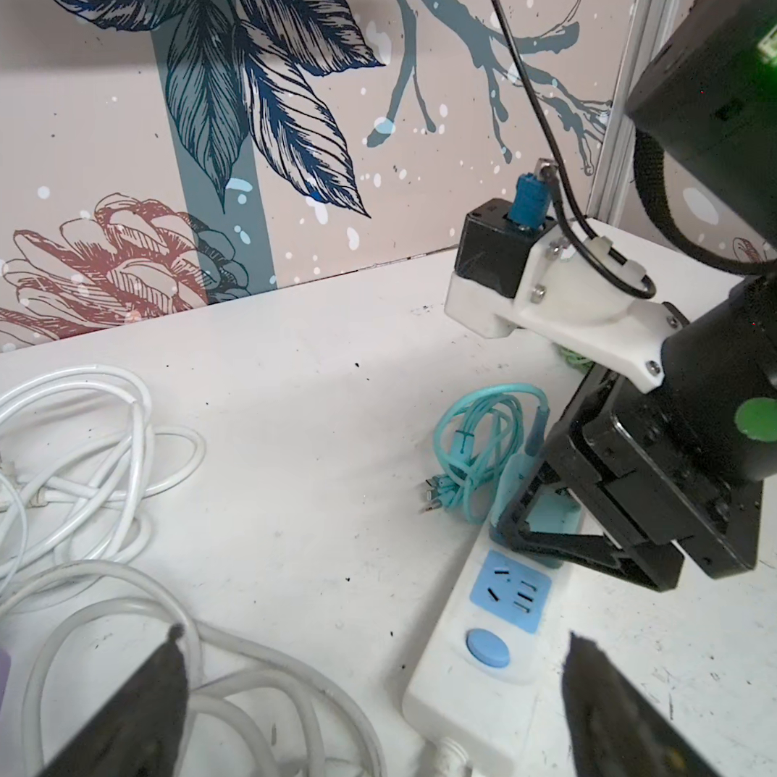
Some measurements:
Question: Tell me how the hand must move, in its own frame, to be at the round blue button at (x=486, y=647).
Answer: 5.5 cm right, 11.5 cm down, 8.8 cm forward

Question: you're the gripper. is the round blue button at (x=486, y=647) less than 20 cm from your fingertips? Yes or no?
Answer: Yes

